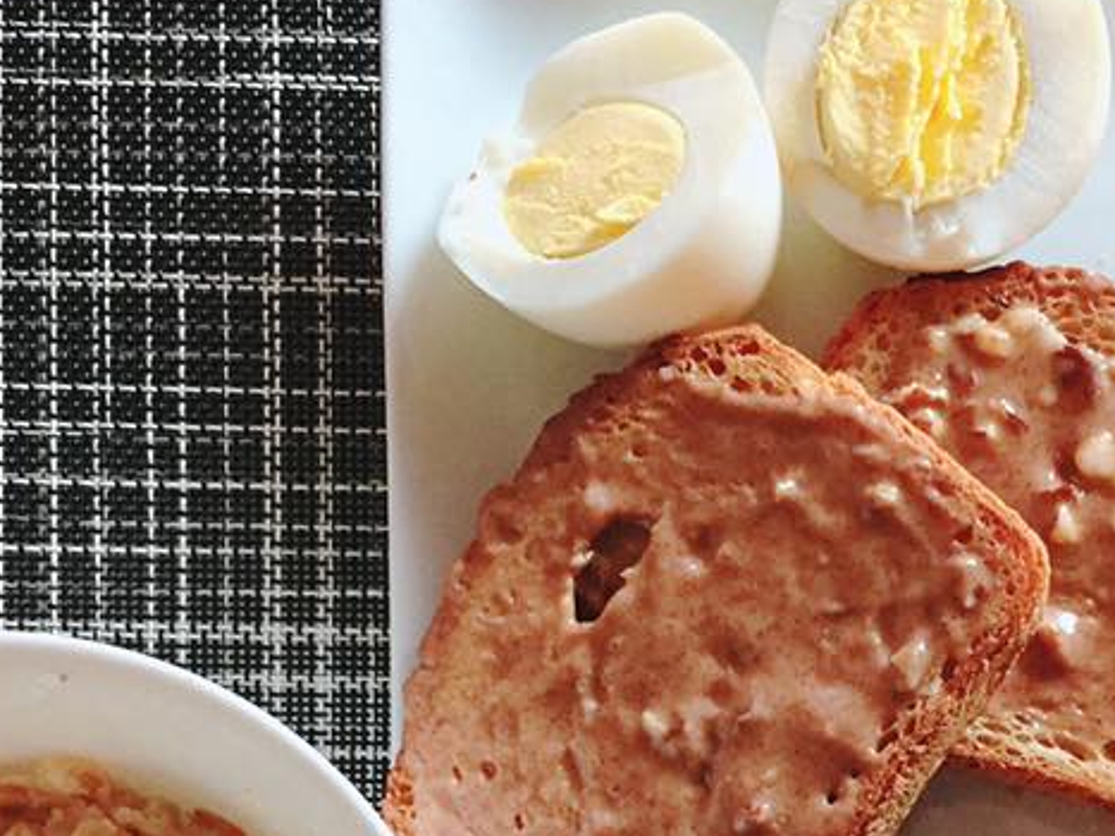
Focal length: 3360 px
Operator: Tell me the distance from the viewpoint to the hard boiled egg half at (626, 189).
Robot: 50.8 cm.
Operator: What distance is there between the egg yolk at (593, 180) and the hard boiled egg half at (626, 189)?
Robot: 0.6 cm.
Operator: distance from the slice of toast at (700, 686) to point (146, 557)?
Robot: 9.7 cm.
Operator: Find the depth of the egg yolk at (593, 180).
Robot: 51.0 cm.
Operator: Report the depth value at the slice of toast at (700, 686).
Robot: 51.4 cm.
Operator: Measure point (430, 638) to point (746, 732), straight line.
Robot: 5.2 cm.
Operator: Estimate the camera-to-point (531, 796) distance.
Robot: 52.1 cm.
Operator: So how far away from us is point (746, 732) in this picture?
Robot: 51.2 cm.
